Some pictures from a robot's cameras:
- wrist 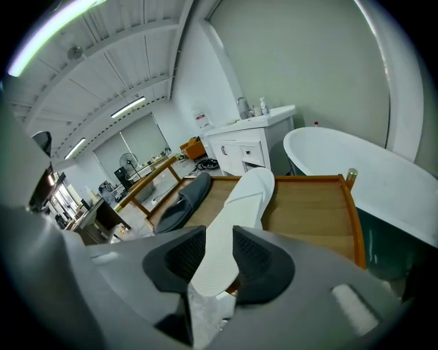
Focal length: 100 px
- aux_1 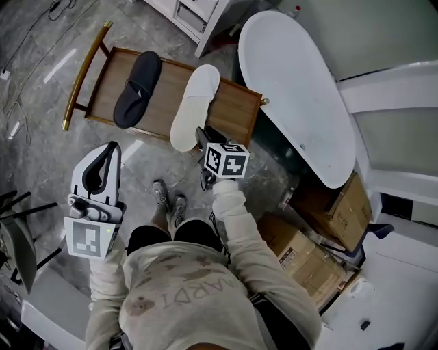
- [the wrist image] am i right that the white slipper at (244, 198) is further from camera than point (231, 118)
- no
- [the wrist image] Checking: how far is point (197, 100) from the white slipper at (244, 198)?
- 8.8 ft or so.
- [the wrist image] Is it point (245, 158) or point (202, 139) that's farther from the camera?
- That's point (202, 139).
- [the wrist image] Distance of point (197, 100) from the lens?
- The depth is 7.1 ft.
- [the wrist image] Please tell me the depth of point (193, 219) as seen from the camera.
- The depth is 1.0 ft.
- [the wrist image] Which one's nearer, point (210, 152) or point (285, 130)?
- Point (285, 130), I think.
